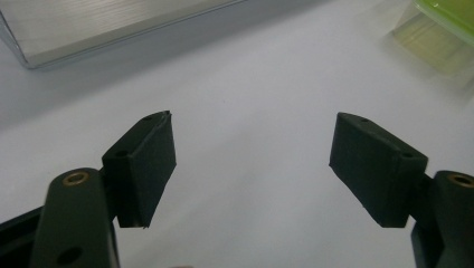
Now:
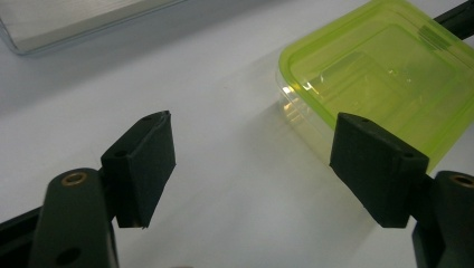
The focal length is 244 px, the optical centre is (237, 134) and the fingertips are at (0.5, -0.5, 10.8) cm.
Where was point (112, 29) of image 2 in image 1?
[119, 44]
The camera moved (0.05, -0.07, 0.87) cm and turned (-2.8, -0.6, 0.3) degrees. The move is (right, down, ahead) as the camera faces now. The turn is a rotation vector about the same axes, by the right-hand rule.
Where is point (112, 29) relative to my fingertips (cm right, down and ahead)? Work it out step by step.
Match in image 1: (119, 44)
Lens distortion: small
Without the rotation = (119, 44) rotated by (2.8, 0.6, -0.3) degrees = (119, 31)
Shift in x = 119 - 112 = 7 px, too small to triangulate
Depth by eye ≈ 20.7 cm
Right of the camera = (x - centre x) × depth / focal length = (112 - 237) × 20.7 / 244 = -10.6 cm
Down from the camera = (y - centre y) × depth / focal length = (29 - 134) × 20.7 / 244 = -8.9 cm
Offset = (right, down, depth) - fingertips = (-10.6, -8.9, 20.7) - (0.5, -0.5, 10.8) = (-11.1, -8.4, 9.9) cm
Would the fingertips close on that exact spot? no
